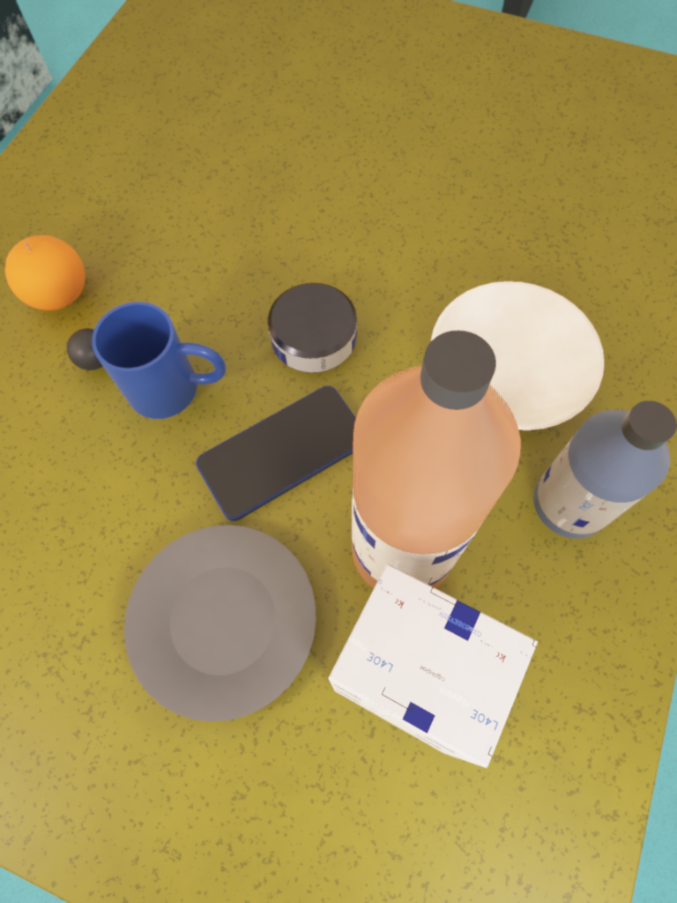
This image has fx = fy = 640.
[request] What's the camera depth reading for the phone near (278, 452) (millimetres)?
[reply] 581
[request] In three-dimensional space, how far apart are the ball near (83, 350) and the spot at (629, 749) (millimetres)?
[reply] 569
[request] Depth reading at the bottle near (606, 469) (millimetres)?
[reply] 444
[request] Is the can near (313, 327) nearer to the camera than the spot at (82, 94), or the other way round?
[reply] can near (313, 327)
